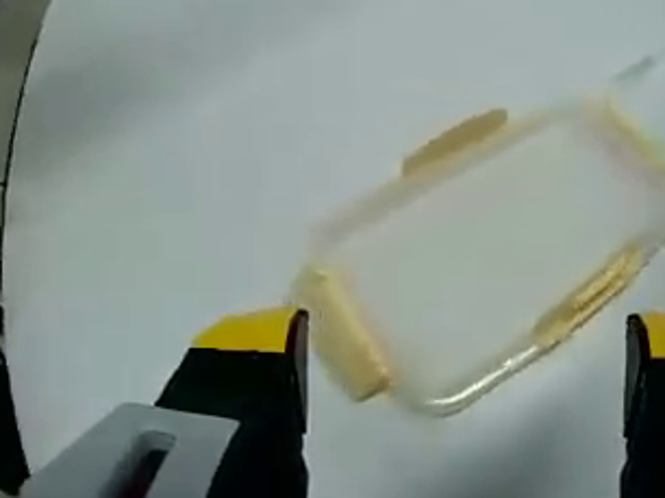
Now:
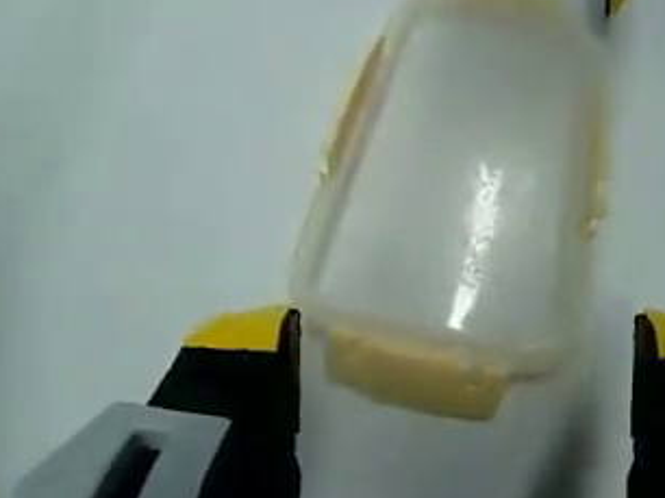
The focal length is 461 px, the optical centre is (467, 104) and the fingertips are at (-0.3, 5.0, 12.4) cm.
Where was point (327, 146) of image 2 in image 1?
[407, 155]
